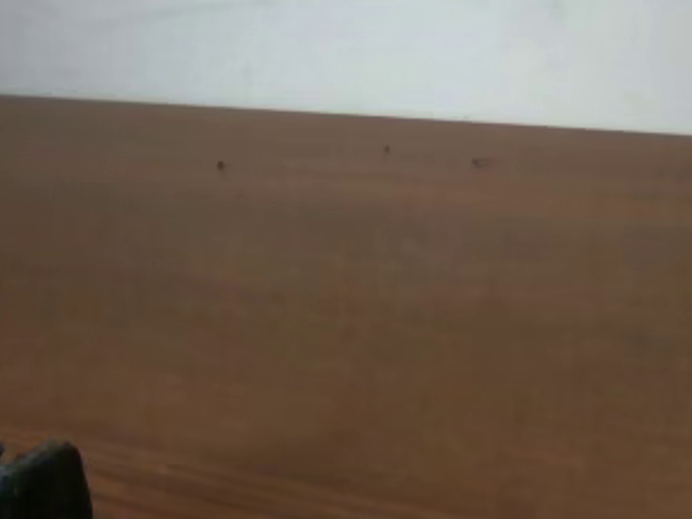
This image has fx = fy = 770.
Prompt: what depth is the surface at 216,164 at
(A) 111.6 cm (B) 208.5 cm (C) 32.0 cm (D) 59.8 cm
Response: D

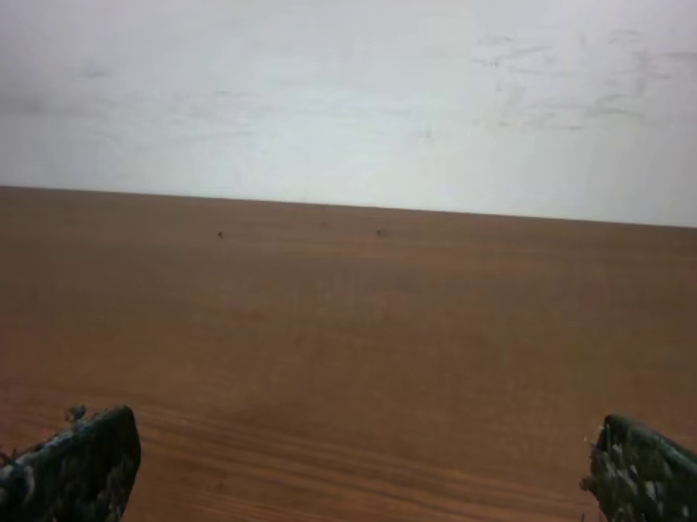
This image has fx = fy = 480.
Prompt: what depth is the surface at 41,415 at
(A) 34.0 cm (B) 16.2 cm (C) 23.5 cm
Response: A

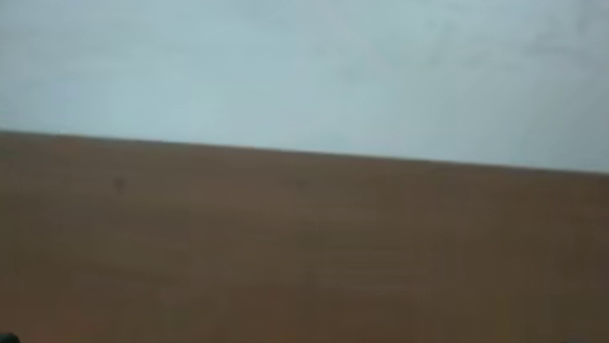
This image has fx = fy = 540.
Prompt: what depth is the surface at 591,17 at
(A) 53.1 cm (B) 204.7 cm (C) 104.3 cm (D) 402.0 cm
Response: A

